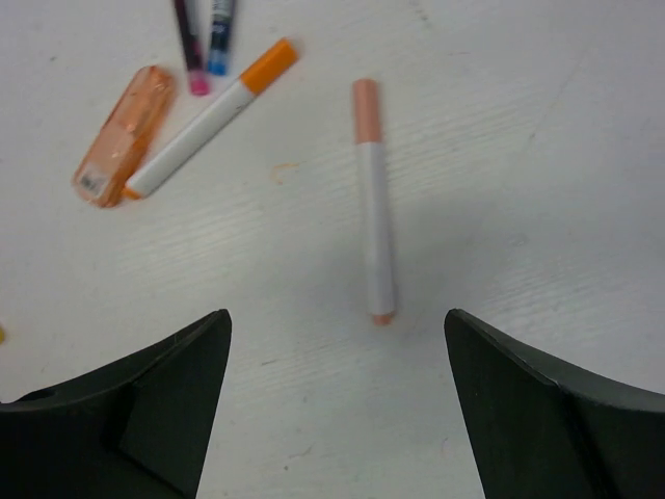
1. What's the physical length of the white pen at (372, 177)?
a) 12.5 centimetres
b) 5.9 centimetres
a
2. What's the physical length of the orange highlighter at (114, 156)?
a) 17.1 centimetres
b) 8.4 centimetres
b
3. Determine the physical width of the white pen at (372, 177). Give it in cm.
1.3 centimetres
4. 5.6 centimetres: is the orange highlighter at (114, 156) wider than that?
a) Yes
b) No
b
5. Need depth of the orange highlighter at (114, 156) from the camera.
a) 22.2 centimetres
b) 5.1 centimetres
c) 10.7 centimetres
a
6. Can you estimate how far the white pen at (372, 177) is from the orange highlighter at (114, 156)?
a) 14.2 centimetres
b) 30.5 centimetres
c) 141.0 centimetres
d) 65.5 centimetres
a
